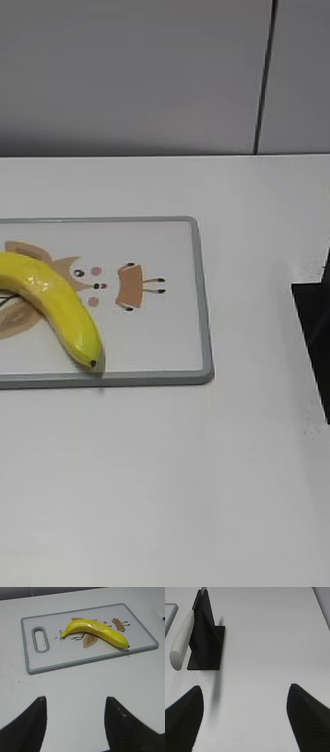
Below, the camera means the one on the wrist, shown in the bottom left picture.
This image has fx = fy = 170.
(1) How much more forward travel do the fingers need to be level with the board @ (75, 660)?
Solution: roughly 31.0 centimeters
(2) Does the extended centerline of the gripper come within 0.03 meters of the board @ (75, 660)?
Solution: no
